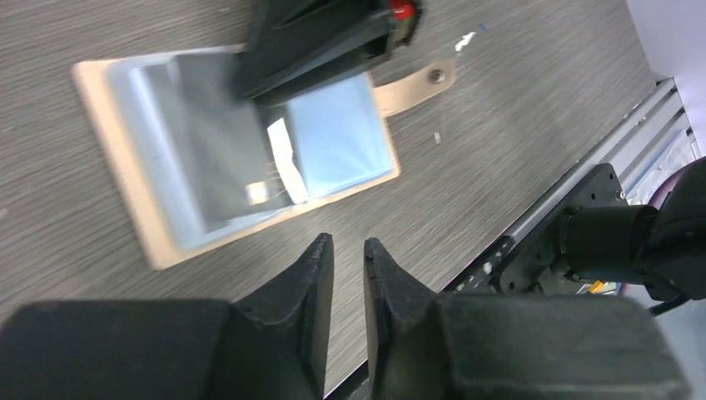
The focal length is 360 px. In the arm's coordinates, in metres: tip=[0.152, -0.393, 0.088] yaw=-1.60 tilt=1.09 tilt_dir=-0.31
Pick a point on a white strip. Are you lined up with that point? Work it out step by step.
White strip: pixel (282, 162)
Spot straight below the gripper: (289, 248)
Gap right in the picture: about -0.010 m
Gap up in the picture: about 0.047 m
Picture right, in the arm's axes = (cos(yaw), sin(yaw)) = (cos(-1.60), sin(-1.60)) = (-0.029, -1.000)
Picture up, in the arm's axes = (-sin(yaw), cos(yaw)) = (1.000, -0.029)
Move = gap right * picture right + gap up * picture up = -0.010 * (-0.029, -1.000) + 0.047 * (1.000, -0.029) = (0.047, 0.009) m
Target = tip + move = (0.152, -0.393) + (0.047, 0.009) = (0.199, -0.384) m
Length of the move = sqrt(0.047^2 + 0.009^2) = 0.048 m
Lined up (within 0.02 m)? 0.048 >= 0.02, so no
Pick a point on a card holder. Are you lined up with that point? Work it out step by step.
Card holder: pixel (137, 187)
Spot straight below the gripper: (289, 248)
Gap right in the picture: about -0.079 m
Gap up in the picture: about 0.027 m
Picture right, in the arm's axes = (cos(yaw), sin(yaw)) = (cos(-1.60), sin(-1.60)) = (-0.029, -1.000)
Picture up, in the arm's axes = (-sin(yaw), cos(yaw)) = (1.000, -0.029)
Move = gap right * picture right + gap up * picture up = -0.079 * (-0.029, -1.000) + 0.027 * (1.000, -0.029) = (0.029, 0.078) m
Target = tip + move = (0.152, -0.393) + (0.029, 0.078) = (0.181, -0.315) m
Length of the move = sqrt(0.029^2 + 0.078^2) = 0.083 m
Lined up (within 0.02 m)? 0.083 >= 0.02, so no
